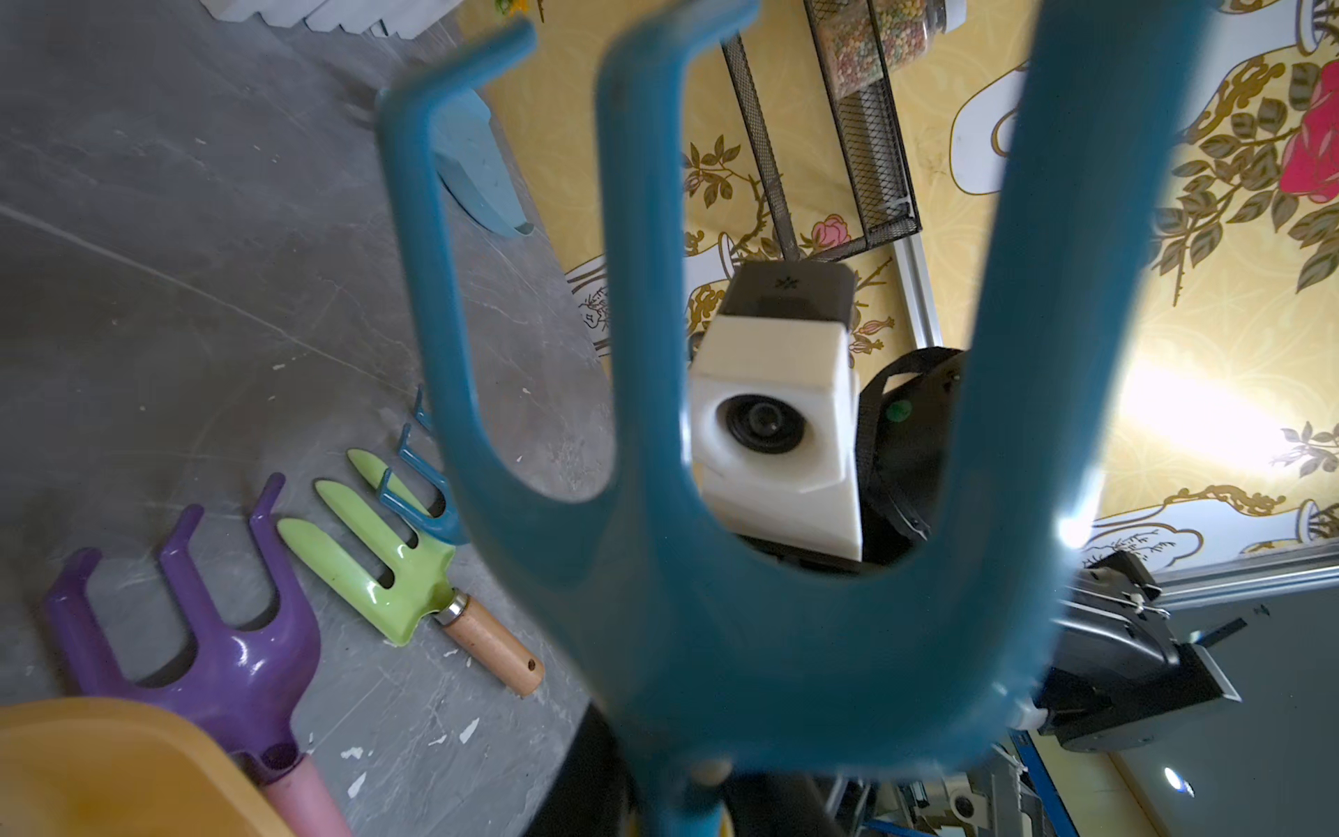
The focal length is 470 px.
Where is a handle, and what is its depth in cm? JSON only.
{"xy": [471, 626], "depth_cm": 29.2}
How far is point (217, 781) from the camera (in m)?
0.135
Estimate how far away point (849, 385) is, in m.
0.101
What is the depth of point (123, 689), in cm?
16.7
